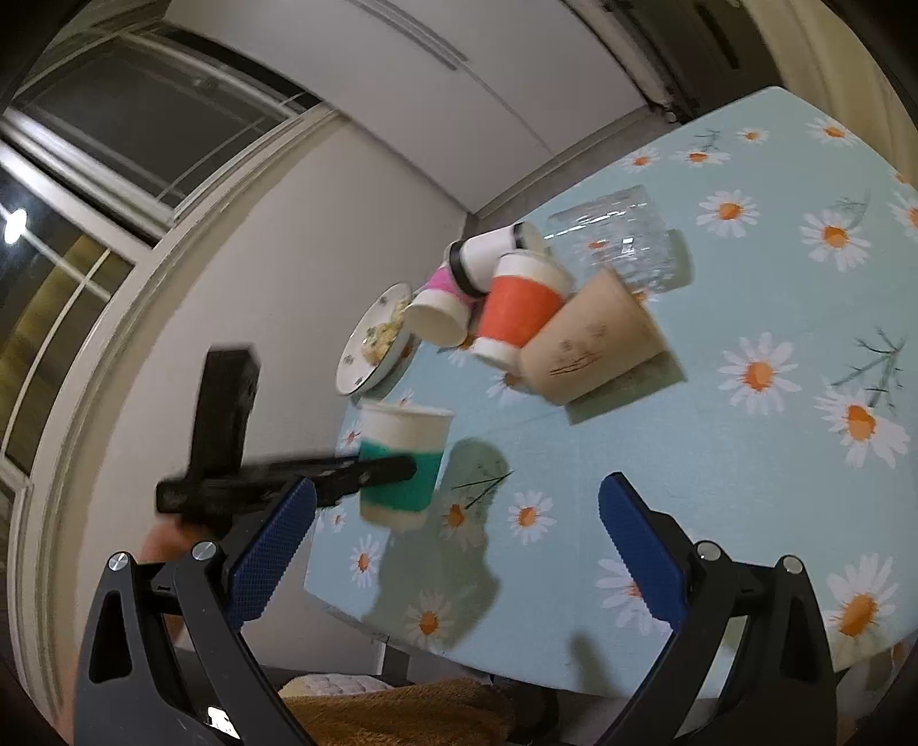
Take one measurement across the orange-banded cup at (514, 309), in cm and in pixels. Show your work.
True size ≈ 9.9 cm
Endpoints: (484, 361), (547, 256)
Size in pixels = √((547 - 484)² + (361 - 256)²) = 122 px
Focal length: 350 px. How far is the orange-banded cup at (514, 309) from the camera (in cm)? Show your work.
Distance = focal length × true size / size in pixels = 350 × 9.9 / 122 = 28.4 cm
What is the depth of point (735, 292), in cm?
17.8
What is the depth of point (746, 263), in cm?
17.5
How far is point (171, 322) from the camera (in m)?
0.598
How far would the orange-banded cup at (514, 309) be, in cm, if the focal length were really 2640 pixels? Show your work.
Distance = focal length × true size / size in pixels = 2640 × 9.9 / 122 = 214.2 cm
